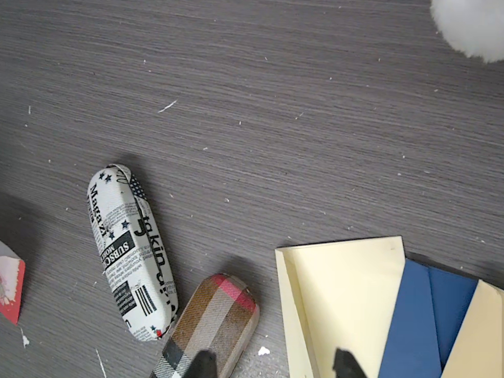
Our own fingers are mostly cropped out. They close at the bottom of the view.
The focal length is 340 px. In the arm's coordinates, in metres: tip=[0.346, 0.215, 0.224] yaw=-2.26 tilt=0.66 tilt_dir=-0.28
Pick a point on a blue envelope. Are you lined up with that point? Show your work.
Blue envelope: at (433, 292)
Where the gripper would land if lowered straight down: (354, 269)
Offset right in the image ~ 0.060 m
Offset up in the image ~ -0.014 m
Image right, in the arm's axes = (cos(yaw), sin(yaw)) = (cos(-2.26), sin(-2.26)) = (-0.636, -0.772)
Image up, in the arm's axes = (-sin(yaw), cos(yaw)) = (0.772, -0.636)
Move = offset right * image right + offset up * image up = 0.060 * (-0.636, -0.772) + (-0.014) * (0.772, -0.636) = (-0.049, -0.037) m
New position = tip + move = (0.346, 0.215) + (-0.049, -0.037) = (0.297, 0.178) m
Distance to move = sqrt((-0.049)**2 + (-0.037)**2) = 0.061 m
Lined up (within 0.02 m)? 0.061 >= 0.02, so no
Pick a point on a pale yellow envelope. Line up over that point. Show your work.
Pale yellow envelope: at (337, 280)
Where the gripper would land if lowered straight down: (354, 269)
Offset right in the image ~ -0.014 m
Offset up in the image ~ -0.009 m
Image right, in the arm's axes = (cos(yaw), sin(yaw)) = (cos(-2.26), sin(-2.26)) = (-0.636, -0.772)
Image up, in the arm's axes = (-sin(yaw), cos(yaw)) = (0.772, -0.636)
Move = offset right * image right + offset up * image up = -0.014 * (-0.636, -0.772) + (-0.009) * (0.772, -0.636) = (0.002, 0.017) m
New position = tip + move = (0.346, 0.215) + (0.002, 0.017) = (0.348, 0.232) m
Distance to move = sqrt(0.002**2 + 0.017**2) = 0.017 m
Lined up already (within 0.02 m)? 0.017 < 0.02, so yes
